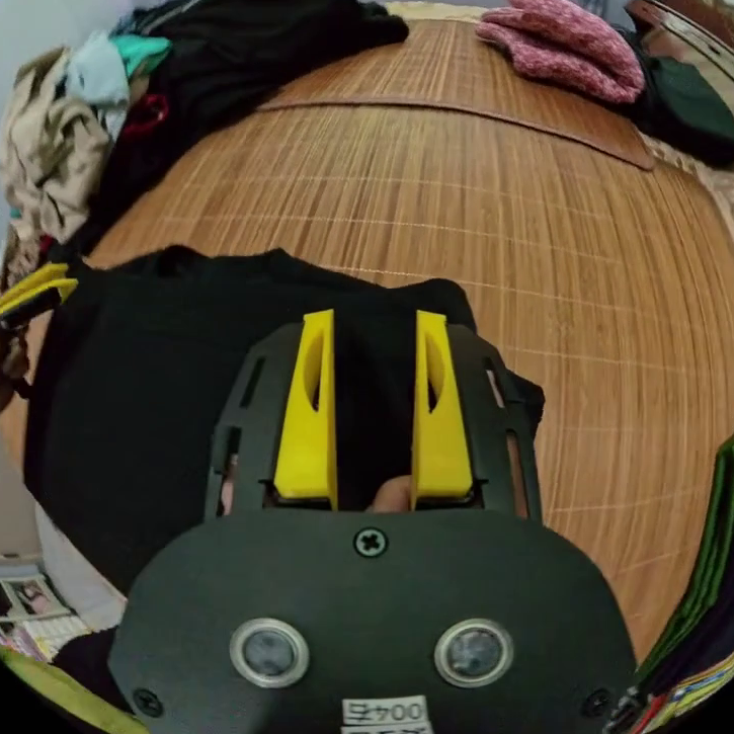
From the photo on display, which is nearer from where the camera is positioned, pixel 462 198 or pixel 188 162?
pixel 462 198

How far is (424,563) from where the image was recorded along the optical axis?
0.153ft

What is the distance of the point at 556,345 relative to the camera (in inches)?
8.52

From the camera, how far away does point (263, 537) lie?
50mm

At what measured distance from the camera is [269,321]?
23.7 cm

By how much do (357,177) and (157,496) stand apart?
395 mm

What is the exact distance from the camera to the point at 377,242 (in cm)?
25.7

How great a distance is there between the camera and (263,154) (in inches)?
12.20

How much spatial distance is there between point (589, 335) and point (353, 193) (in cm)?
28.6

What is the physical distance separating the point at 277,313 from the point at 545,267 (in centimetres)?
25.8

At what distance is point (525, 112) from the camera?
0.269 meters

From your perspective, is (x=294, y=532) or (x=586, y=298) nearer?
(x=294, y=532)

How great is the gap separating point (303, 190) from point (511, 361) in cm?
29.1

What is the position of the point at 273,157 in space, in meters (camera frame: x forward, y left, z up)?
(0.305, 0.132, 0.281)

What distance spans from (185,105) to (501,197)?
522 mm

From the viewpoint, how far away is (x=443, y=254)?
24.5 centimetres

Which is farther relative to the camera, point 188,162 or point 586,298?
point 188,162

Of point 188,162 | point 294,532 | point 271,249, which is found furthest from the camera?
point 188,162

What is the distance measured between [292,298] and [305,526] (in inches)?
8.47

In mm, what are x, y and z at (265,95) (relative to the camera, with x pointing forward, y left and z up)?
(334, 191, 473)

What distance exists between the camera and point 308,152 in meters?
0.297

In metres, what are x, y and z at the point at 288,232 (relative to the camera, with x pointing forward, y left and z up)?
(0.275, 0.087, 0.143)

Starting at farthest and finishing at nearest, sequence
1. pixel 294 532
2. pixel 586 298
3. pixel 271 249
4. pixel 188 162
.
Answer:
pixel 188 162
pixel 271 249
pixel 586 298
pixel 294 532
